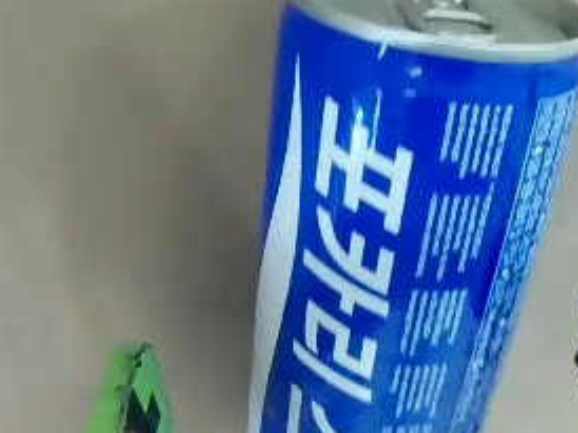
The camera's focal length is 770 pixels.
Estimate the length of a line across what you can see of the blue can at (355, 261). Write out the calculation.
Physical size ≈ 4.7 cm
Opposite edges: (261, 245), (523, 292)
Apparent size = √((523 − 261)² + (292 − 245)²) = 266 px
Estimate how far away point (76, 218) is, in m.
0.158
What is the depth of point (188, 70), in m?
0.150
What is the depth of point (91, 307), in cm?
16.8
